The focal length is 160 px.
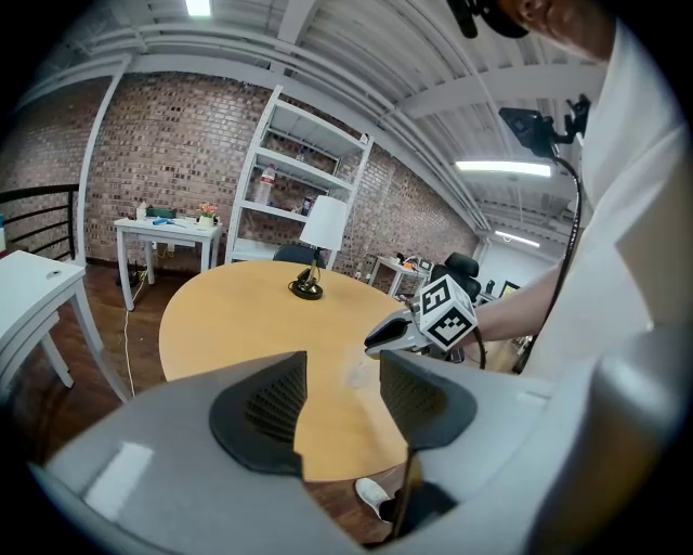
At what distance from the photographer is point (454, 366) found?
0.077 m

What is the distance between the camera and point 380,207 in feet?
8.359

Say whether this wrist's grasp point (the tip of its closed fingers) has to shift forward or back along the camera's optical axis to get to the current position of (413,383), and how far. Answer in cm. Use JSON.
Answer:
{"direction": "back", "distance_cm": 2.6}

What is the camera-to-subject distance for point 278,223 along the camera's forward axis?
187.2 centimetres

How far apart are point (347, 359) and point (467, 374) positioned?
36.1 centimetres

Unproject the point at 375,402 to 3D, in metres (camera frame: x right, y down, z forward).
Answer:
(0.056, 0.258, 0.281)

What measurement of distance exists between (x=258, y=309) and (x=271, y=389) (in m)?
0.435

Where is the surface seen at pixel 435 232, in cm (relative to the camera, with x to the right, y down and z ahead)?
(210.7, -104.3, 355.3)

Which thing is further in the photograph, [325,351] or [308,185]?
[308,185]

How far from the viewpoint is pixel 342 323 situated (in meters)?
0.536

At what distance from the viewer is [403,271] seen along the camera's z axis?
8.046ft

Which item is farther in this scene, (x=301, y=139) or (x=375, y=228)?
(x=375, y=228)

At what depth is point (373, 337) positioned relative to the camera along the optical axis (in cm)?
31.4

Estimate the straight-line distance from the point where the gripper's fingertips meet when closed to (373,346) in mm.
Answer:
195

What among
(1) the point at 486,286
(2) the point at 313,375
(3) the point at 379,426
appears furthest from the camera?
(1) the point at 486,286

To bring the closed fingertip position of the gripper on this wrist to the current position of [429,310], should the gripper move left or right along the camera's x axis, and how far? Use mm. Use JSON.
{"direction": "right", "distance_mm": 109}

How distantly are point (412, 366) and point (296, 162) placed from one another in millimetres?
1516

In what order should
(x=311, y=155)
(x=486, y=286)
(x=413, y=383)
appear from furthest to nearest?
(x=486, y=286)
(x=311, y=155)
(x=413, y=383)

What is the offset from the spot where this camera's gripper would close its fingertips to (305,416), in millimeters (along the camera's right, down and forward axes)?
(-77, 182, 109)

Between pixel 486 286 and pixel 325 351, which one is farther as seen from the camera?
pixel 486 286

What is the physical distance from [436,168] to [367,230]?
1.742 metres

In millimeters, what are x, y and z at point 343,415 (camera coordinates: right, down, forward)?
(-6, 250, 240)

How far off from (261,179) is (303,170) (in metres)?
0.370

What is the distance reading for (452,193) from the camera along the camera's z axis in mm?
3284

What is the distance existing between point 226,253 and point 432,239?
390.7 centimetres

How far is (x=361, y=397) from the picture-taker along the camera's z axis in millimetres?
288

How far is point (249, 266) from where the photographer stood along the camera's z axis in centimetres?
71.0
